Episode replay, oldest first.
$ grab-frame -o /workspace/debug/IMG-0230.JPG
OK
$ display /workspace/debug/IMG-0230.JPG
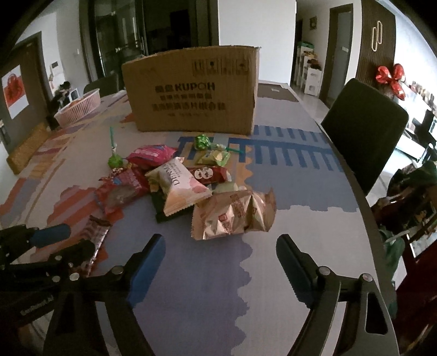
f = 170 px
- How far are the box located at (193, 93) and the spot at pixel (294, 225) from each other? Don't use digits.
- twenty-four centimetres
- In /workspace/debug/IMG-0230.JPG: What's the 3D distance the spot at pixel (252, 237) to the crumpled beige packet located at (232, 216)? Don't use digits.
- four centimetres
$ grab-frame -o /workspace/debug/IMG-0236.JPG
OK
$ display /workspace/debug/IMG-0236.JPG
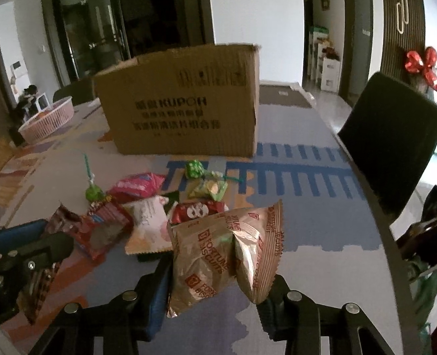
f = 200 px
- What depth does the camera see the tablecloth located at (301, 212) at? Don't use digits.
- twenty-two centimetres
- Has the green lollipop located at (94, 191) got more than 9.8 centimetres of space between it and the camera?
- yes
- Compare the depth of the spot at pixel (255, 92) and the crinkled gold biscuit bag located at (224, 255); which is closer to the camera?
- the crinkled gold biscuit bag located at (224, 255)
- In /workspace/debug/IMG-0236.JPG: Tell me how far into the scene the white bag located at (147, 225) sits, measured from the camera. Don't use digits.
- seventeen centimetres
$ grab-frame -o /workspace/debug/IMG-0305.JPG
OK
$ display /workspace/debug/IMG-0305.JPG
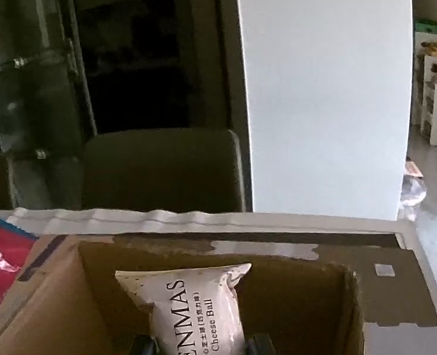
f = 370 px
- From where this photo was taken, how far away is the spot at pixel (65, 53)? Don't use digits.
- one hundred fifty-two centimetres
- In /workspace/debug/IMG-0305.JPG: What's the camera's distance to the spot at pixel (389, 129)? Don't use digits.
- one hundred twenty-five centimetres
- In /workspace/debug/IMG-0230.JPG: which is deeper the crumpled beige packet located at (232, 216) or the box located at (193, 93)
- the box
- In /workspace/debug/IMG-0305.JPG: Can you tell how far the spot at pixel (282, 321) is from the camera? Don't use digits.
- twenty-seven centimetres
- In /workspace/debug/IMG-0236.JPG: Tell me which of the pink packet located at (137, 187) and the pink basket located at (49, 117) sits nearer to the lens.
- the pink packet
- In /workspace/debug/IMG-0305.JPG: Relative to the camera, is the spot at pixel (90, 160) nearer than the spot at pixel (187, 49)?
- yes
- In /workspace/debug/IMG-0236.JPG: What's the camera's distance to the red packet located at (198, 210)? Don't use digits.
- twenty centimetres
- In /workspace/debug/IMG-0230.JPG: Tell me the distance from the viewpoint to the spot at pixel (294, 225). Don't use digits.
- seventeen centimetres
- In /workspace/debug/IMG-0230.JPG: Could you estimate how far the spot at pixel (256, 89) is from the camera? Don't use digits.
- twenty-two centimetres
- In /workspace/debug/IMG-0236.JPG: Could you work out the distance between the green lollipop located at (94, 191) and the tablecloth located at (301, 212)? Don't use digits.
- twenty-six centimetres
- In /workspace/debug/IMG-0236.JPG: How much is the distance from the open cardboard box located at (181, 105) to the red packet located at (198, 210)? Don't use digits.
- fourteen centimetres
